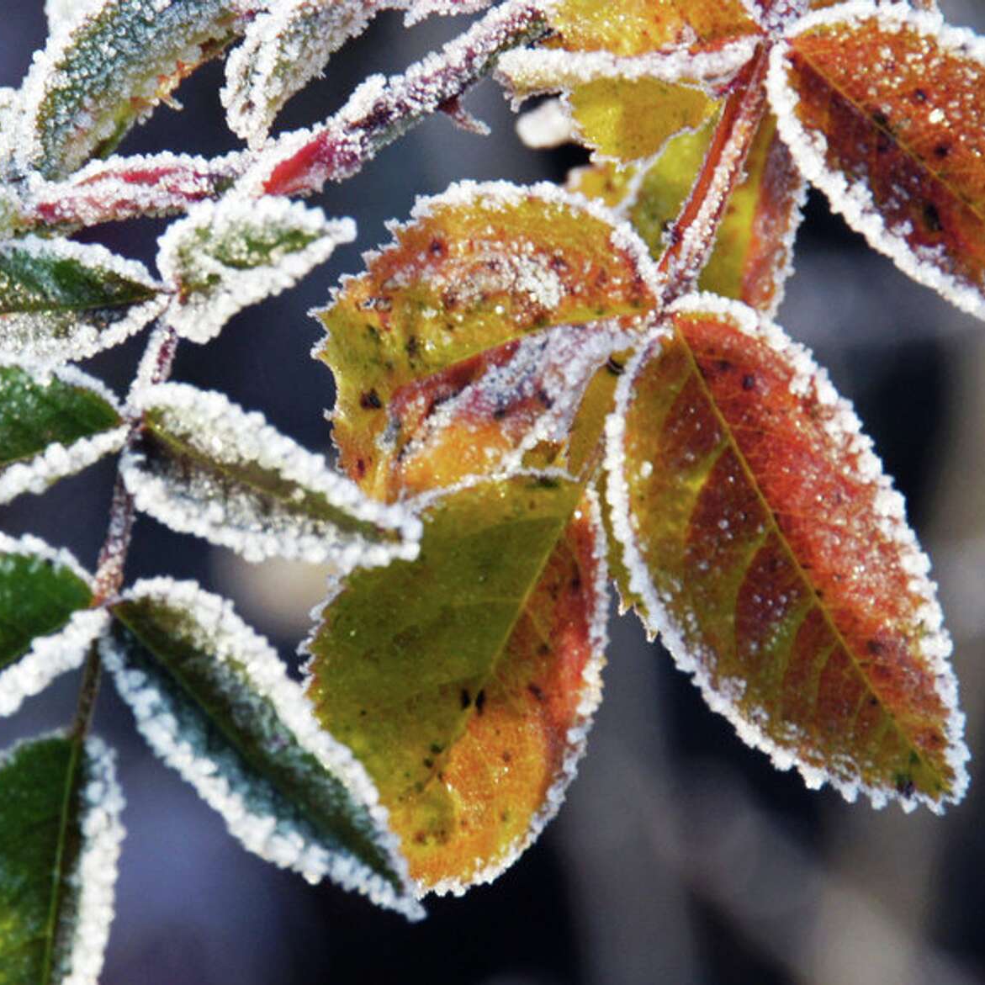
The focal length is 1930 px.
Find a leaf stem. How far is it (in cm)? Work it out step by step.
Position in the image: (120, 523)
Endpoints: (75, 739), (162, 325)
Size in pixels = √((162 − 75)² + (739 − 325)²) = 423 px
Physical size ≈ 2.3 cm
Distance = focal length × physical size / size in pixels = 1930 × 2.3 / 423 = 10.5 cm
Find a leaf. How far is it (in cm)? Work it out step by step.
Position in the image: (781, 560)
Endpoints: (669, 320), (909, 807)
Size in pixels = √((909 − 669)² + (807 − 320)²) = 543 px
Physical size ≈ 3.0 cm
Distance = focal length × physical size / size in pixels = 1930 × 3.0 / 543 = 10.7 cm
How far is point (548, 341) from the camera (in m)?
0.111
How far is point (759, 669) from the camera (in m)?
0.105
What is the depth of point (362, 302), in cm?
11.4
